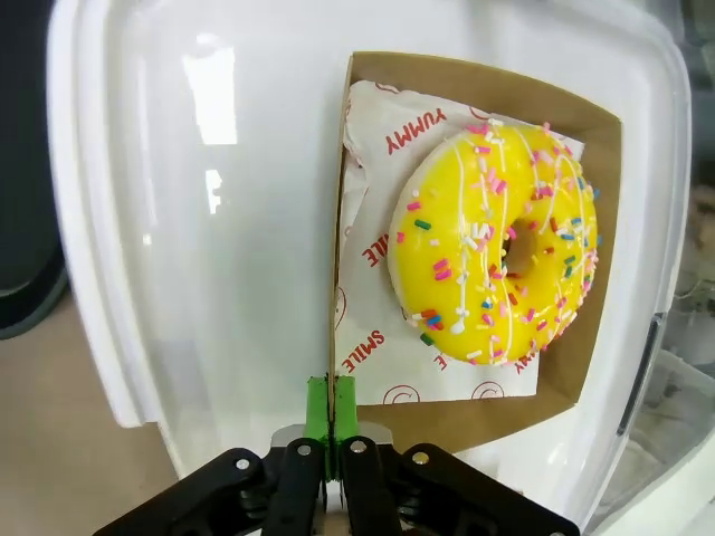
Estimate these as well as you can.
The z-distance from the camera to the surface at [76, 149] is 12.2 centimetres.
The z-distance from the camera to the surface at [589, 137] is 14.3 centimetres.
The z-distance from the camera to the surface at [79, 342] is 15.0 centimetres.
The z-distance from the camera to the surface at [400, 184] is 13.5 centimetres.
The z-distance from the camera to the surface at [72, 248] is 12.9 centimetres.
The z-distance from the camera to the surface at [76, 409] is 16.0 centimetres.
